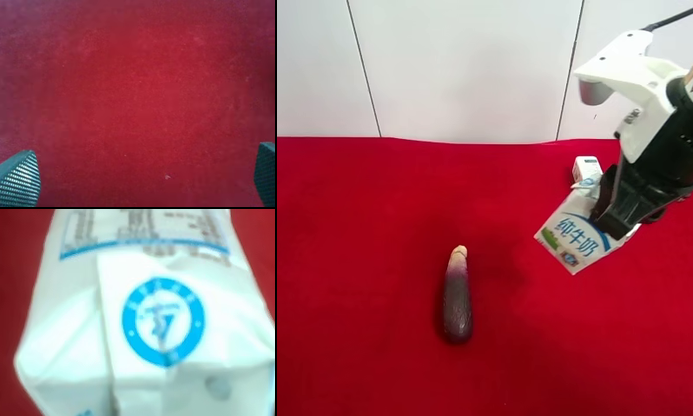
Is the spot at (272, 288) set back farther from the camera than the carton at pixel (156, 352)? yes
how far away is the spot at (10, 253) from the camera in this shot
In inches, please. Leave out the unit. 12.3
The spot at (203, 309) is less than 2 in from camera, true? no
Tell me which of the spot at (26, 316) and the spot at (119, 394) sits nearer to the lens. spot at (119, 394)
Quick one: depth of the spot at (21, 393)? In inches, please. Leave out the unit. 12.8
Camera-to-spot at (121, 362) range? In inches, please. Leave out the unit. 3.5
